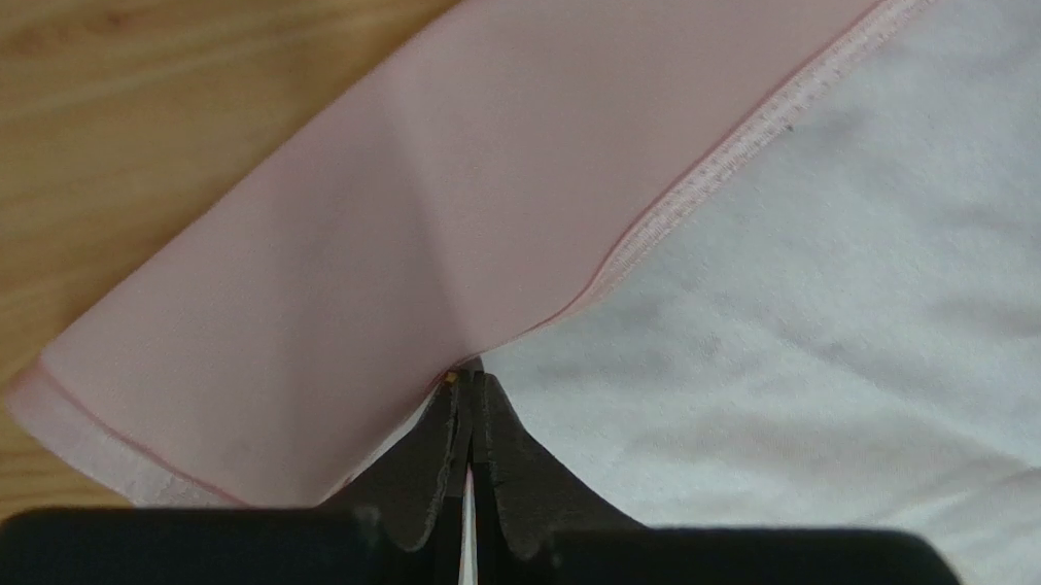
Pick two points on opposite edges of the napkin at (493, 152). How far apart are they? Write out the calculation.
True size ≈ 6.3 cm
Edge pixels: (404, 46), (597, 275)
Apparent size = √((597 - 404)² + (275 - 46)²) = 299 px
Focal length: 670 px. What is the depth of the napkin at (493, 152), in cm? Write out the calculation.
Depth = focal length · true size / apparent size = 670 · 6.3 / 299 = 14.1 cm
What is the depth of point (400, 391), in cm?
15.1
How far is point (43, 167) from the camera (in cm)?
12.9
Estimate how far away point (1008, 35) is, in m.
0.142
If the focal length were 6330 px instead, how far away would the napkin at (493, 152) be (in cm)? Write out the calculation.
Depth = focal length · true size / apparent size = 6330 · 6.3 / 299 = 133.4 cm
